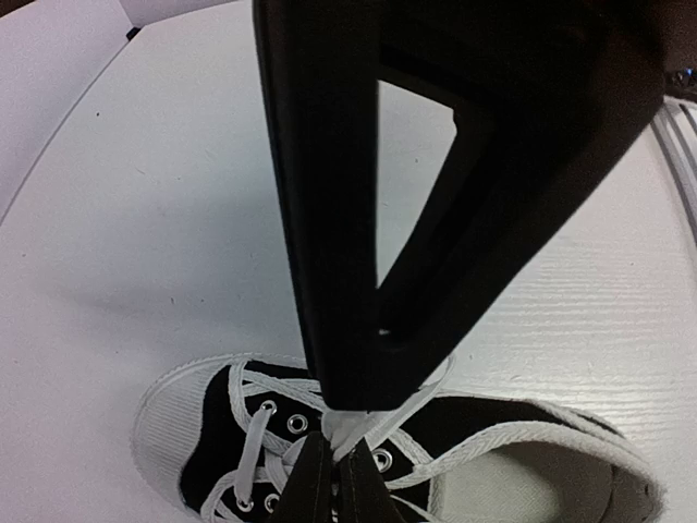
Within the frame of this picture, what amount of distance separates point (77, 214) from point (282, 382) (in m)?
0.29

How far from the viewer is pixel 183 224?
0.27m

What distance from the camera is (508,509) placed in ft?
0.40

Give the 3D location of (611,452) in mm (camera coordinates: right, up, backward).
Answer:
(87, -63, -84)

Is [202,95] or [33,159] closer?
[202,95]

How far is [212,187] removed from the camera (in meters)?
0.28

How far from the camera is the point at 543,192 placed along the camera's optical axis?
0.05 m

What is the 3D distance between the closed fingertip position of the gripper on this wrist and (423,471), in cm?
3.6

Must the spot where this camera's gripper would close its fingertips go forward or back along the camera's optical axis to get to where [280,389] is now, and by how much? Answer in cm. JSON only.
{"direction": "forward", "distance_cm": 5.8}

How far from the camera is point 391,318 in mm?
63

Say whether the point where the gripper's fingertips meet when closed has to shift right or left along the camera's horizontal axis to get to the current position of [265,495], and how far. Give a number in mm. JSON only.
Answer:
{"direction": "left", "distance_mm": 29}

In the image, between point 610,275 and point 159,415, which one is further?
point 610,275

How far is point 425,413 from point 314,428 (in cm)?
4.5

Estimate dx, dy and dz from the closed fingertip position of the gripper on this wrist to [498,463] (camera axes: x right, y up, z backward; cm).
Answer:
(6.6, -3.6, -3.5)

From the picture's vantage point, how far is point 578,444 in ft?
0.30

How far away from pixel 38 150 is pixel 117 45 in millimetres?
274

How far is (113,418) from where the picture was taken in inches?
7.84

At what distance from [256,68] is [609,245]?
0.36 metres

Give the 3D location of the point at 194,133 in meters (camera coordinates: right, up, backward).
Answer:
(-0.137, 0.114, -0.320)

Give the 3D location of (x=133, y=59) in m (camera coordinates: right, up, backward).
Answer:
(-0.316, 0.300, -0.456)

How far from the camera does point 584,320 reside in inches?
7.15

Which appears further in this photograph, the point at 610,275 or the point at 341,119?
the point at 610,275

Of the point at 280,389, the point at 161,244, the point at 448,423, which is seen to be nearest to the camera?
the point at 448,423

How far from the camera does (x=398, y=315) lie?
2.47 inches

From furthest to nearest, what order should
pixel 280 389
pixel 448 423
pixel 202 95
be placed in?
pixel 202 95 → pixel 280 389 → pixel 448 423

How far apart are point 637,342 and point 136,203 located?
15.24 inches
